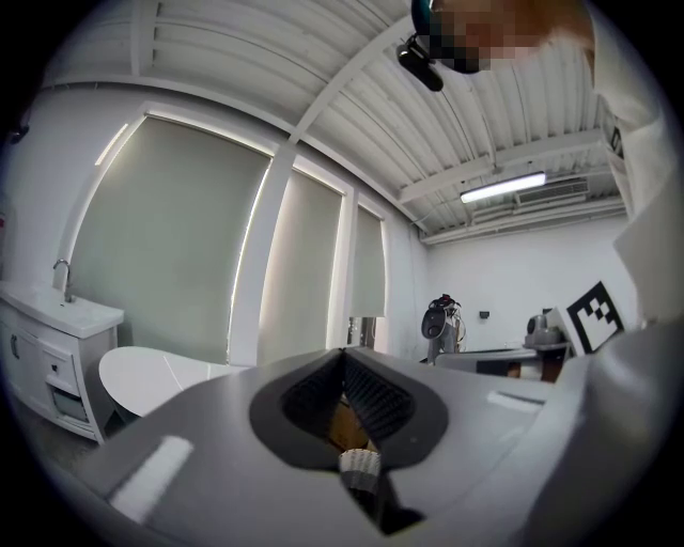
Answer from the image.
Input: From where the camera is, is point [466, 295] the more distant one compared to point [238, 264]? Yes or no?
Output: yes
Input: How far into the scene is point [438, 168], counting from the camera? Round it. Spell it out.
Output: one hundred sixty-seven centimetres
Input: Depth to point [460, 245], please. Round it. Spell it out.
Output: two hundred seventy-three centimetres
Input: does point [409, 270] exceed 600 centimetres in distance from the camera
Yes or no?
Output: no
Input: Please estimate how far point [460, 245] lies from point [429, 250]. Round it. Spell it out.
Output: sixty-six centimetres
